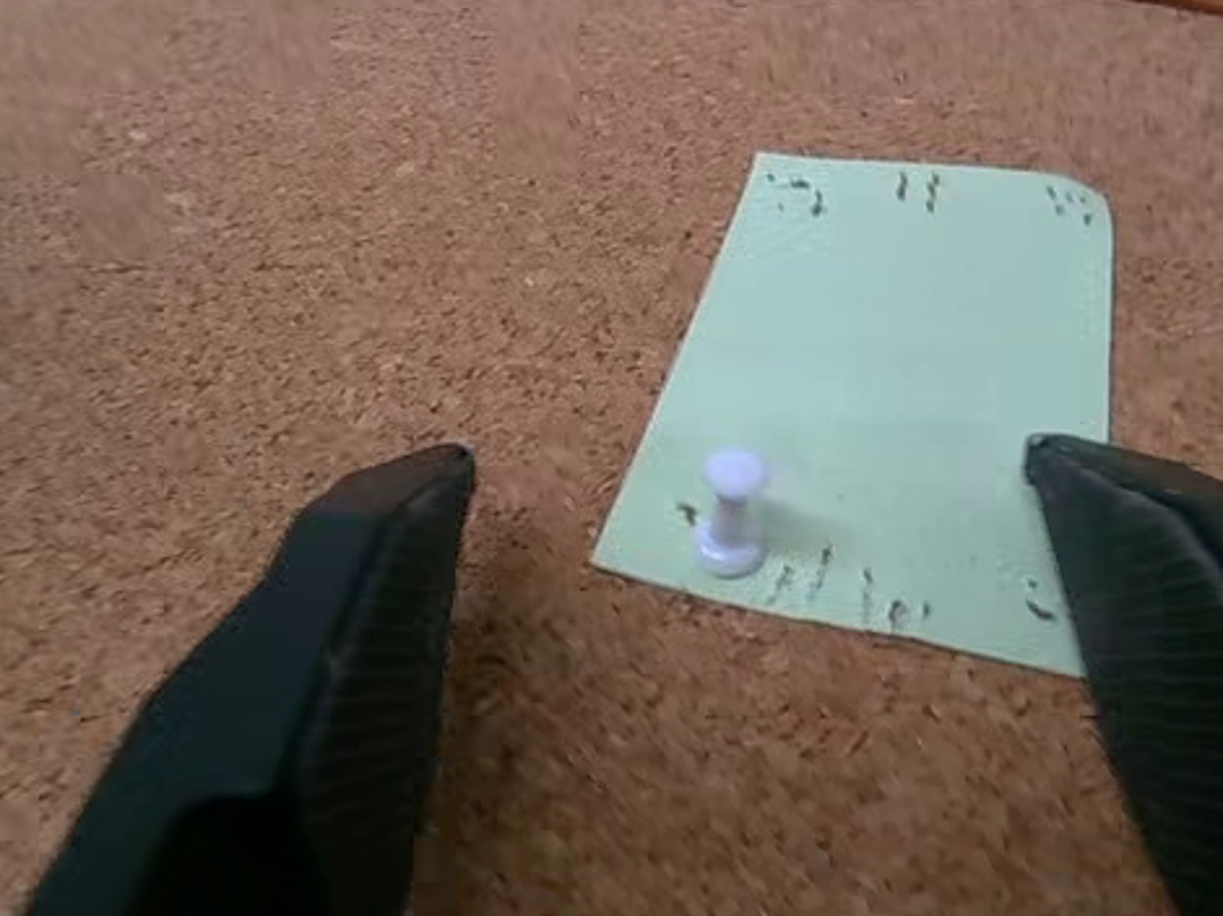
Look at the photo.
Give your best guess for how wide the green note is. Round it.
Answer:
2 inches
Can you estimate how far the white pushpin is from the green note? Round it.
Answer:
1 inch
